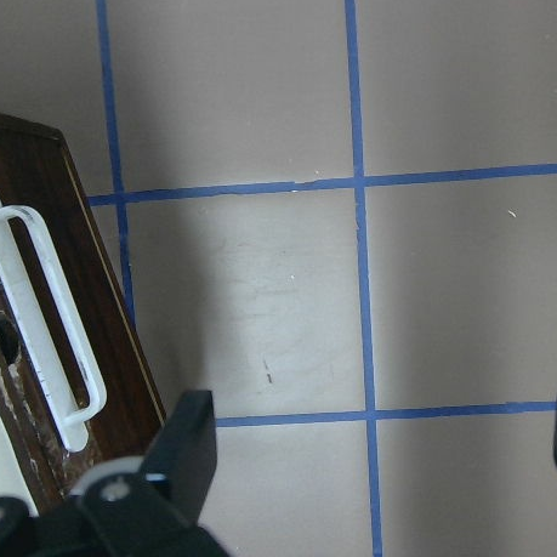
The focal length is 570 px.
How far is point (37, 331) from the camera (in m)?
0.400
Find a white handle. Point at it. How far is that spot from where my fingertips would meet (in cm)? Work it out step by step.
Where the fingertips would meet: at (384, 401), depth: about 15.9 cm
White handle: at (70, 418), depth: about 40.5 cm
Ahead = object depth - fingertip depth = 40.5 - 15.9 = 24.6 cm
Right of the fingertips: about -20.6 cm
Down from the fingertips: about 7.2 cm
Total distance = sqrt(ahead^2 + right^2 + down^2) = sqrt(24.6^2 + (-20.6)^2 + 7.2^2) = 32.9 cm
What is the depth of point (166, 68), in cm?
53.6
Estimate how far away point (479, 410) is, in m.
0.569
